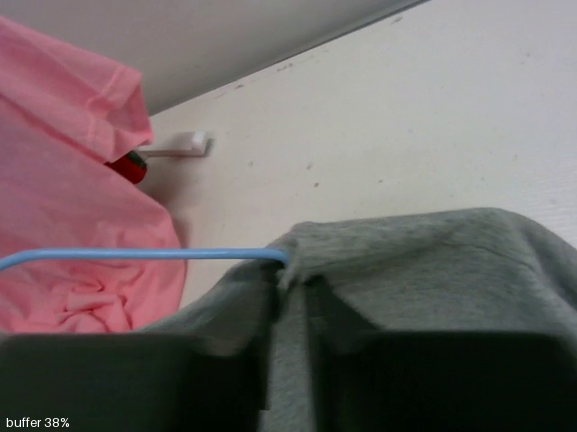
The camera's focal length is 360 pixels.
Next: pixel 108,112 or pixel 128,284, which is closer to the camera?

Pixel 108,112

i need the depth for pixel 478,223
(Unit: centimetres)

21.0 centimeters

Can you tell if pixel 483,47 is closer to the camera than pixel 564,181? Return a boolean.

False

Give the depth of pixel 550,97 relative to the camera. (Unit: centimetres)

27.7 centimeters

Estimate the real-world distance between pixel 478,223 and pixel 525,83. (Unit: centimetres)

16.3 centimeters

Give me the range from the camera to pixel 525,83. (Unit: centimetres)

29.1 centimeters

